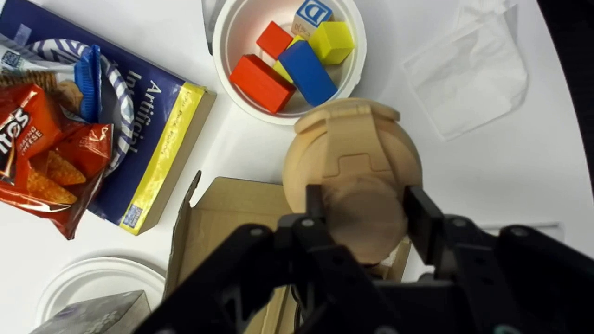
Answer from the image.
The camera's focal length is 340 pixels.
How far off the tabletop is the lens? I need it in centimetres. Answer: 40.6
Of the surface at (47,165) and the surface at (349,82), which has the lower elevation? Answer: surface at (349,82)
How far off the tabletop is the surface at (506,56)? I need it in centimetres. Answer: 1.6
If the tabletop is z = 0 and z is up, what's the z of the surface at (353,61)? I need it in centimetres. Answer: 4.4
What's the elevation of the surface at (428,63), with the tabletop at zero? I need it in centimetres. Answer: 0.0
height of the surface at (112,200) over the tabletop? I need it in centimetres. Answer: 4.6
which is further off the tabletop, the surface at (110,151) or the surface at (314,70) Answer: surface at (110,151)
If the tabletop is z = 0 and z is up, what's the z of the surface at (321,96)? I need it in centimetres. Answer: 5.4
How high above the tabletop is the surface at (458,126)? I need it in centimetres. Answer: 0.0
